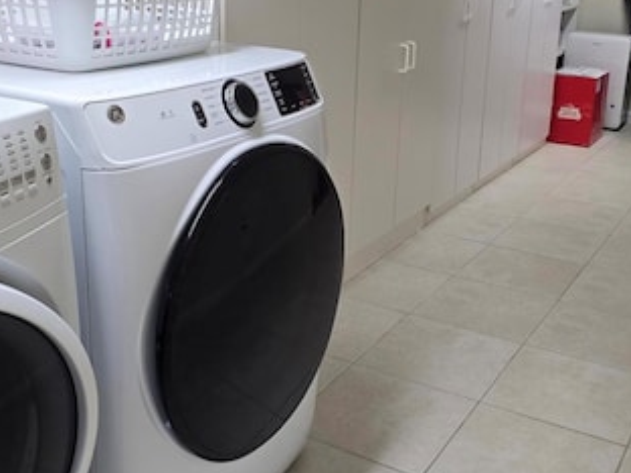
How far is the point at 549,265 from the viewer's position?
3.38 meters

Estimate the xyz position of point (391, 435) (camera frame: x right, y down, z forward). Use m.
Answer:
(0.20, 0.52, 2.28)

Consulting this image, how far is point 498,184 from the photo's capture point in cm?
434

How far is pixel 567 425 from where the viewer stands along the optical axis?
7.68 ft

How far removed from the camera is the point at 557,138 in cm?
522

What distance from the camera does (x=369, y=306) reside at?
9.81ft

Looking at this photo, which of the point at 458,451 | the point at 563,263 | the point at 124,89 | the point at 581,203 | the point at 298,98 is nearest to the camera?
the point at 124,89

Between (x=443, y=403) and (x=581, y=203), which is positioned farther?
(x=581, y=203)

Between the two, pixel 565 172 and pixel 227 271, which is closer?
pixel 227 271

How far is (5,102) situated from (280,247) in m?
0.61

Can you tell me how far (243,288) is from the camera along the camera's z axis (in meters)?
1.61

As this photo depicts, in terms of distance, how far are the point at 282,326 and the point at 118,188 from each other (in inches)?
21.3

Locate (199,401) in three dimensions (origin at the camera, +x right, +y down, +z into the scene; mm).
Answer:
(-211, 298, 1579)

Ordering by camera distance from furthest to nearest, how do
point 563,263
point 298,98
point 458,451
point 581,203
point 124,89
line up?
1. point 581,203
2. point 563,263
3. point 458,451
4. point 298,98
5. point 124,89

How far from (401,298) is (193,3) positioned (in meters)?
1.60

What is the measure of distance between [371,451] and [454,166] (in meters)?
1.88

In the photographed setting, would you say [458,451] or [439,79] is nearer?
[458,451]

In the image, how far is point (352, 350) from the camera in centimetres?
269

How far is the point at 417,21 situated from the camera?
10.3 ft

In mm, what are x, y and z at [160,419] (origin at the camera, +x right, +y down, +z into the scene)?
(-274, 322, 1542)

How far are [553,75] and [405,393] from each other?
3.12m

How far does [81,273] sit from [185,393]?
0.30 m

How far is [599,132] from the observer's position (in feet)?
17.9
